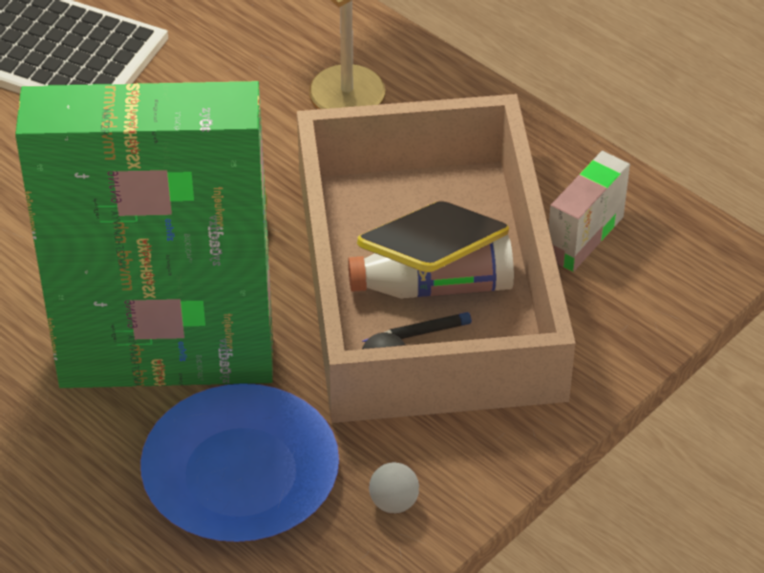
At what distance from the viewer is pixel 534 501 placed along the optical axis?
1.686m

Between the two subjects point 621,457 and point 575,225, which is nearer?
point 575,225

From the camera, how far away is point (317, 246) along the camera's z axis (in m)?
1.770

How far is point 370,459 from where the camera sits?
5.618ft

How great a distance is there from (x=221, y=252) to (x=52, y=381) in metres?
0.222

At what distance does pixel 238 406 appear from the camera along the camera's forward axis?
68.27 inches

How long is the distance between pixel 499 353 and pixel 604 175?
0.230 meters

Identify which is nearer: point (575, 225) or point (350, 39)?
point (575, 225)

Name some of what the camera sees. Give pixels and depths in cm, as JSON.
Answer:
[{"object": "bottle", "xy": [448, 280], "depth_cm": 179.9}, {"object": "plate", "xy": [240, 462], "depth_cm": 170.5}]

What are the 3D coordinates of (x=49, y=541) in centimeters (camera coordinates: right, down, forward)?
(-26.3, 20.1, 165.7)

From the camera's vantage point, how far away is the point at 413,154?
75.67 inches

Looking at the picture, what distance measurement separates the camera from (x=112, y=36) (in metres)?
2.039

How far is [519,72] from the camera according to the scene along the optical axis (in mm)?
3397

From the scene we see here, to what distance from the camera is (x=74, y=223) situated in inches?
63.63

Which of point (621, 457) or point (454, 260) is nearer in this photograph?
point (454, 260)

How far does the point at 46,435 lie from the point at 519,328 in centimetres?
41.2

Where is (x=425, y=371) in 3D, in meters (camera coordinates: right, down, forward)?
(0.035, 0.069, 1.703)

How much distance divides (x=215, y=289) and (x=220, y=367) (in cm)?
9.6
